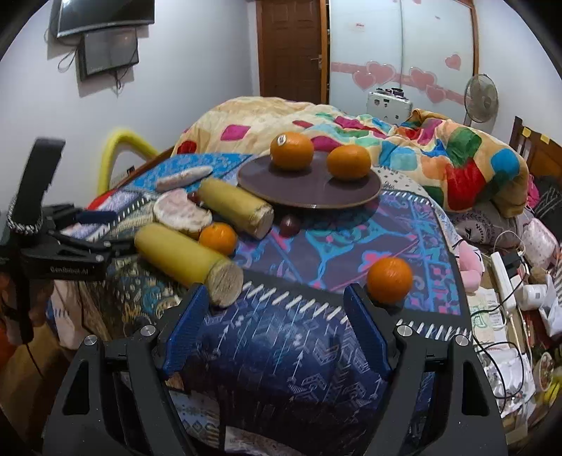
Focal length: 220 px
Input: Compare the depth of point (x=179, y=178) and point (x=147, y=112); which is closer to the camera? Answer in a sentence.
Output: It looks like point (x=179, y=178) is nearer.
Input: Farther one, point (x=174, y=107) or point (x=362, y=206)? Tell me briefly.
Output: Point (x=174, y=107), I'd say.
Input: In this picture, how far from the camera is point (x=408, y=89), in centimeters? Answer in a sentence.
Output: I'd say 137.8 cm.
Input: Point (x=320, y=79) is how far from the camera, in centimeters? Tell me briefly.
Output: 208.8 cm from the camera.
